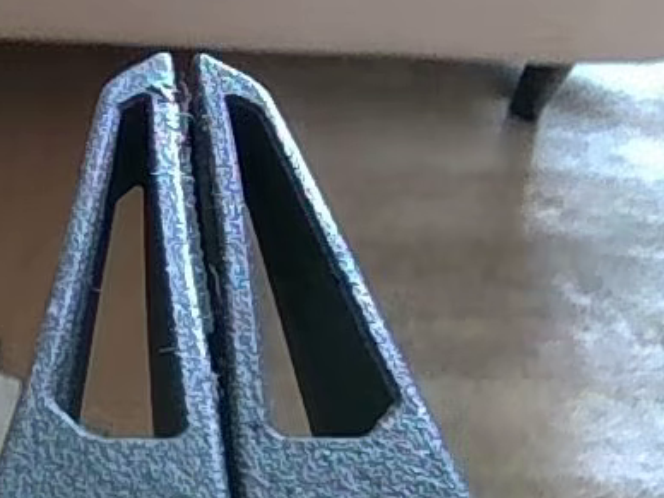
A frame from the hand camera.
Q: i need the depth for point (349,190)
Answer in cm.
A: 114 cm.
Q: Estimate the true distance between point (349,190) and point (569,295). Answer in cm.
A: 22 cm.
Q: What's the depth of point (315,45) in this frame, in cm?
A: 105 cm.
Q: What's the range from the camera to point (569,295), in cm?
A: 113 cm.
Q: is the camera less than 50 cm away from point (57,158)
A: No.
Q: What distance separates point (495,69) from the camera, in cm?
A: 130 cm.
